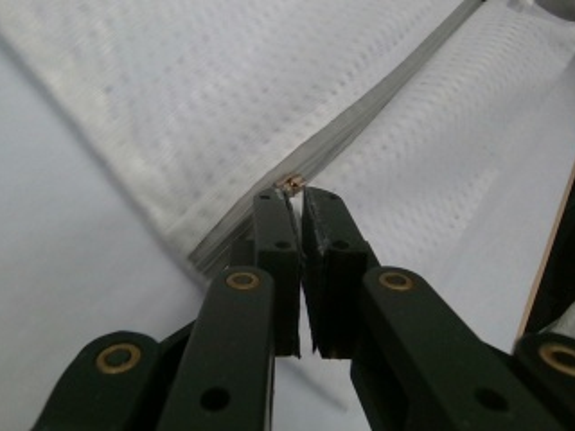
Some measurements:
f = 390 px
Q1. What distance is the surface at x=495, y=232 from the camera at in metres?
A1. About 0.210 m.

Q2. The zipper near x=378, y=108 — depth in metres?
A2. Somewhere near 0.169 m.

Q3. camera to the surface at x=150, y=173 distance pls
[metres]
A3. Its depth is about 0.099 m.

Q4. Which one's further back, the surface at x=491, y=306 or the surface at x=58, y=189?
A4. The surface at x=491, y=306, by depth.

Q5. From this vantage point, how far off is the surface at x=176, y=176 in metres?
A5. 0.101 m, roughly.

